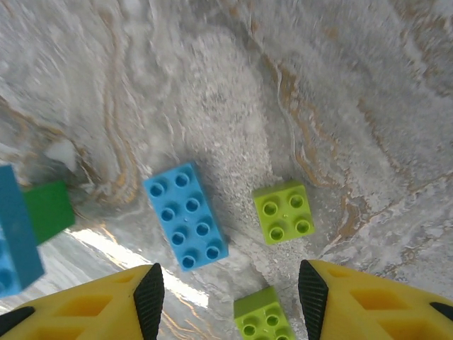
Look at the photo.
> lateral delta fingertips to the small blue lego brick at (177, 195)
Left: 31 mm
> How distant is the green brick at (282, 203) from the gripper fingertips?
About 82 mm
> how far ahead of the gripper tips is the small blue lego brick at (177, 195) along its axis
About 75 mm
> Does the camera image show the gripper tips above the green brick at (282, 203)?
No
